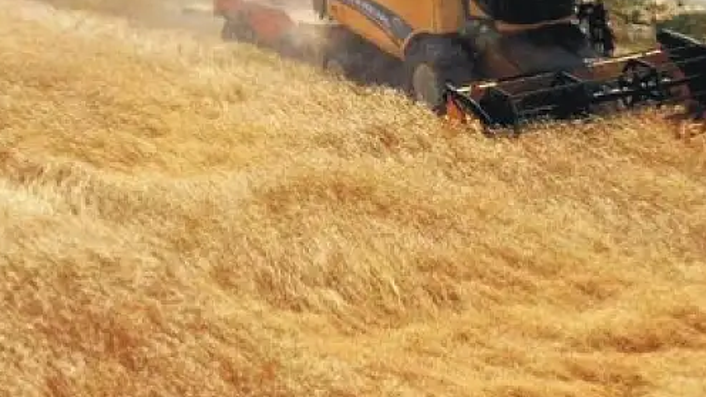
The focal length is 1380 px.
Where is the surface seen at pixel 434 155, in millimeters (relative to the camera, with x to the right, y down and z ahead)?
(924, -483, 15568)

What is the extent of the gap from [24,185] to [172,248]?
2.65m

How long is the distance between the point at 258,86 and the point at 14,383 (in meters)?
9.48

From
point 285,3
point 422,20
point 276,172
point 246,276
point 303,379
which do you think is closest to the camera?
point 303,379

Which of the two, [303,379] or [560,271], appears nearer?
[303,379]

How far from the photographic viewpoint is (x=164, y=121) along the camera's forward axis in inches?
684

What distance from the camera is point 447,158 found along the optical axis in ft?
50.8

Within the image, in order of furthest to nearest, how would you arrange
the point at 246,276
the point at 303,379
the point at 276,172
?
the point at 276,172 > the point at 246,276 > the point at 303,379

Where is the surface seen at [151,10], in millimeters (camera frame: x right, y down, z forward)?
(-4016, -3748, 27503)

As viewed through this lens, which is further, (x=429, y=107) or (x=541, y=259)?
(x=429, y=107)

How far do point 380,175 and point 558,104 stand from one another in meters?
3.41

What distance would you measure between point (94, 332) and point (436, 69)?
7923 mm

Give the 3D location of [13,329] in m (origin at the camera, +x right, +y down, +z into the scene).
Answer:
(-2.60, 1.00, 10.75)

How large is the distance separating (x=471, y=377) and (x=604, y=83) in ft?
27.2

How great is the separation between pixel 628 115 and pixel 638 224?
4.21 m

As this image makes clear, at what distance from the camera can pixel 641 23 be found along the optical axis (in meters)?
26.3

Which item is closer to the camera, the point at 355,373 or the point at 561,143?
the point at 355,373

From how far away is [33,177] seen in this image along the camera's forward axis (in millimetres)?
14816

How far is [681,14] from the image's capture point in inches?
1067

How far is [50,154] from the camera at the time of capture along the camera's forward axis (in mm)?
15849

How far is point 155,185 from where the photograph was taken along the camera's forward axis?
47.5 feet

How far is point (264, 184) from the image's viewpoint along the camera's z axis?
14.2 m

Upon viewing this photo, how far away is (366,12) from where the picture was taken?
1911cm
